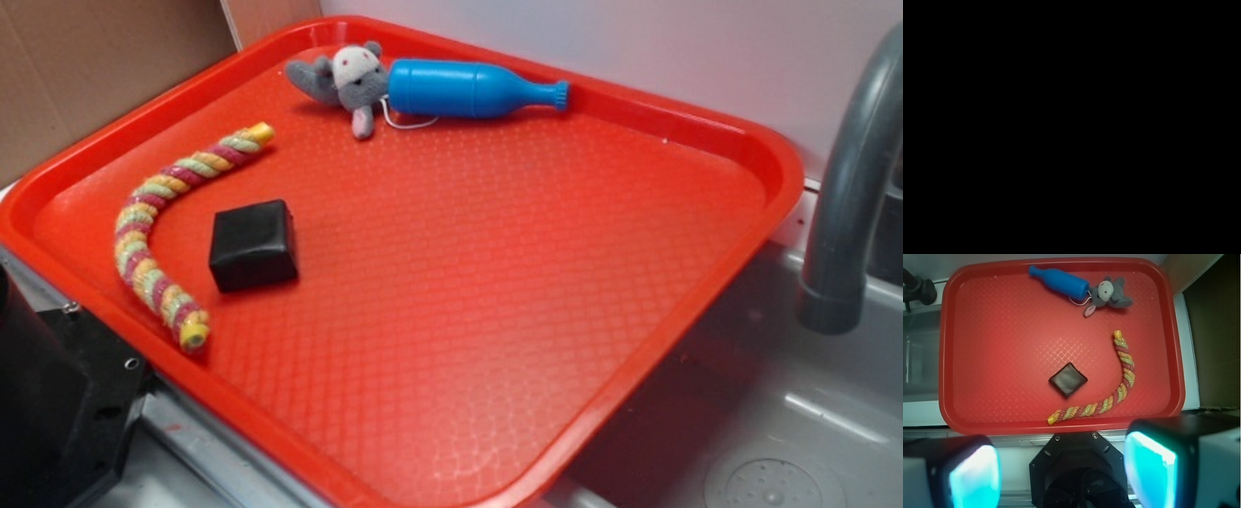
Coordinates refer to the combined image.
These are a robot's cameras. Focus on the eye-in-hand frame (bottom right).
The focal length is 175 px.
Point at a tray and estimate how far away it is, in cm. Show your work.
Pixel: (1009, 334)
Opposite edges: (940, 349), (1178, 341)
Apparent size = √((1178 - 940)² + (349 - 341)²) = 238 px
Physical size ≈ 39.4 cm
Distance from the camera = focal length × physical size / apparent size = 175 × 39.4 / 238 = 29.0 cm
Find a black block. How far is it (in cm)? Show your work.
Pixel: (1068, 380)
Opposite edges: (1058, 389), (1078, 371)
Apparent size = √((1078 - 1058)² + (389 - 371)²) = 27 px
Physical size ≈ 4.1 cm
Distance from the camera = focal length × physical size / apparent size = 175 × 4.1 / 27 = 26.6 cm
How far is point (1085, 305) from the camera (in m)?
0.296
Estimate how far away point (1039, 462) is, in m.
0.256
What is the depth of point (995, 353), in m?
0.286
